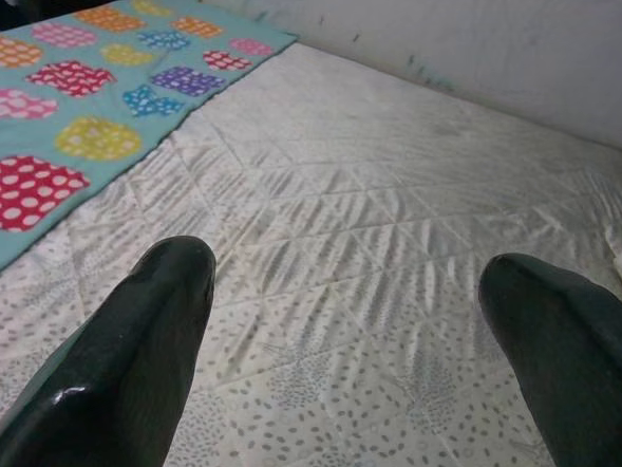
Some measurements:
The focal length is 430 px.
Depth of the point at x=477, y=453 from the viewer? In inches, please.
About 17.7 in.
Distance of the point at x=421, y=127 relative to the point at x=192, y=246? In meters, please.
About 1.083 m.
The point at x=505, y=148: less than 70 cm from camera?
No.
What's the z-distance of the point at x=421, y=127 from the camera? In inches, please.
About 43.2 in.
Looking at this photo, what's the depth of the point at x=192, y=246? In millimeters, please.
About 96 mm.
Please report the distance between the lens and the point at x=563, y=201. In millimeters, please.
About 960 mm.
